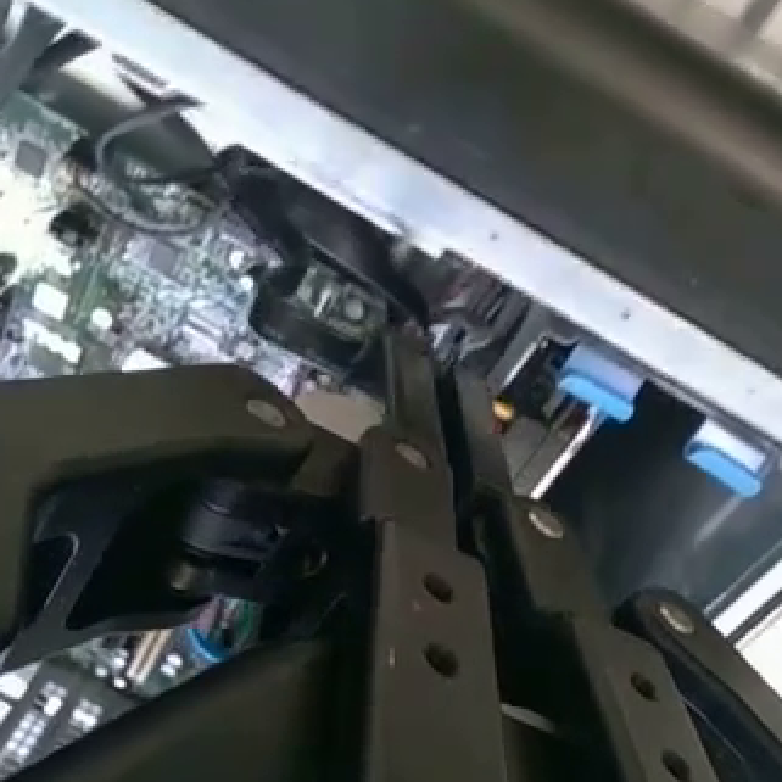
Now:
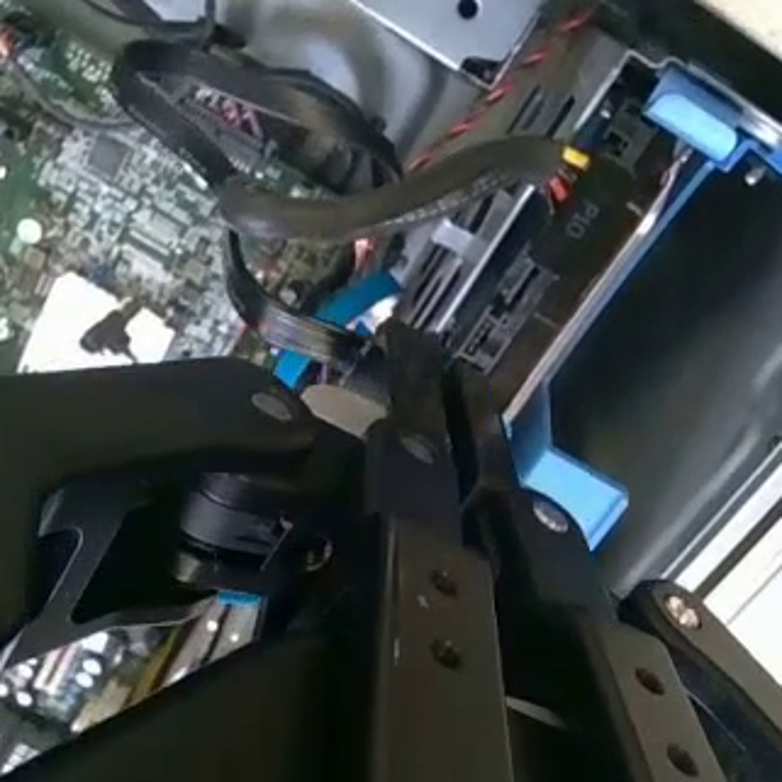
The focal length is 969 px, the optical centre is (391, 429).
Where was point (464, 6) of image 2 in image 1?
hidden
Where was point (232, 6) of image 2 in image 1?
hidden
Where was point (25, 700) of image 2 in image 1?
[121, 685]
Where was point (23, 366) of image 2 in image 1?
hidden
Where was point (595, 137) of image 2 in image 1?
[523, 387]
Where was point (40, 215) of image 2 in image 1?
[111, 302]
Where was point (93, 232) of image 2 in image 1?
[157, 316]
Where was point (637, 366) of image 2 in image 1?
[625, 468]
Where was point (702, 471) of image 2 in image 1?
hidden
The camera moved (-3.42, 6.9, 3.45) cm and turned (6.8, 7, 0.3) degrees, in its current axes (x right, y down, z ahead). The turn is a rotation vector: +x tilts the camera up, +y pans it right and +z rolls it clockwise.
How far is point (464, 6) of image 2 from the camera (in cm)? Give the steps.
Same point in image 1: hidden, so can't triangulate
Depth ≈ 21.7 cm
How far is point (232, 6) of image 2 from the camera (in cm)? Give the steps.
Same point in image 1: hidden, so can't triangulate
Depth ≈ 30.4 cm
